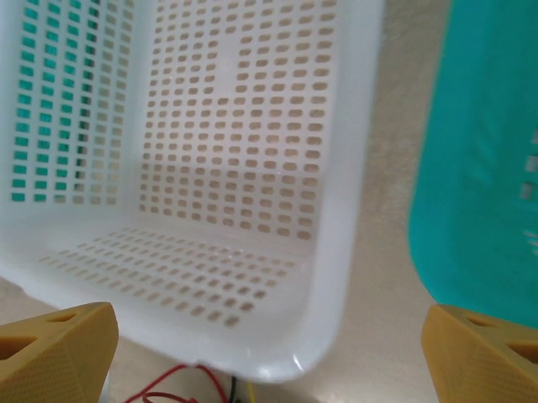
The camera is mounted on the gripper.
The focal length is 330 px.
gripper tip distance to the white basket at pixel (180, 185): 207 millimeters
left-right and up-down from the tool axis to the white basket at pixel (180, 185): left by 77 millimeters, down by 43 millimeters
